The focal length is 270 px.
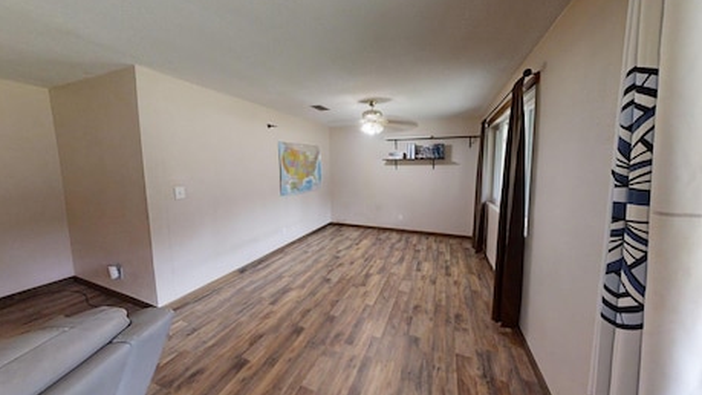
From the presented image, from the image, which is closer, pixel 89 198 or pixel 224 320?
pixel 224 320

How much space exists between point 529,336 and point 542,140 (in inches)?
53.3

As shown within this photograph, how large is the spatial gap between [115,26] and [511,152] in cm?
277

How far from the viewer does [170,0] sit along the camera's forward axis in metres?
1.37

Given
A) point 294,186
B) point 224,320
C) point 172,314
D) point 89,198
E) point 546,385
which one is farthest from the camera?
point 294,186

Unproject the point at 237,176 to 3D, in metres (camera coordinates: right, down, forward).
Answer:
(-1.29, -0.27, 3.34)

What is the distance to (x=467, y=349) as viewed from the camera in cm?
191

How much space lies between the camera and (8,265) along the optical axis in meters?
3.07

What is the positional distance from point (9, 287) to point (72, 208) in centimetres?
86

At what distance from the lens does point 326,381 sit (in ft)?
5.77

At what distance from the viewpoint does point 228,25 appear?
1.57 m

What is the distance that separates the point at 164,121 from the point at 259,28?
1513 mm

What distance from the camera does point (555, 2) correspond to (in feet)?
3.92

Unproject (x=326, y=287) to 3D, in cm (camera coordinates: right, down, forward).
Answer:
(-20, 93, 296)

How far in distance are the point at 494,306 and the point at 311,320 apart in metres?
1.56

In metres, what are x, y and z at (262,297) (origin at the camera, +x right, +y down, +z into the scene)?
(-0.82, 0.97, 2.83)

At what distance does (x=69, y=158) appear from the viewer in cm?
310

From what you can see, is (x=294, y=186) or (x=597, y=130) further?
(x=294, y=186)

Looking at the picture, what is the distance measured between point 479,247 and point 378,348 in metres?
2.40

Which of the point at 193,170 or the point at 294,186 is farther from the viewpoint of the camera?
the point at 294,186

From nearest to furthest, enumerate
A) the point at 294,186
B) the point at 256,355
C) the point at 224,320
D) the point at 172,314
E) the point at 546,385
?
the point at 172,314
the point at 546,385
the point at 256,355
the point at 224,320
the point at 294,186

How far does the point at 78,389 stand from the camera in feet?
2.89

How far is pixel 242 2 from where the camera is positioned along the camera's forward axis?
52.7 inches
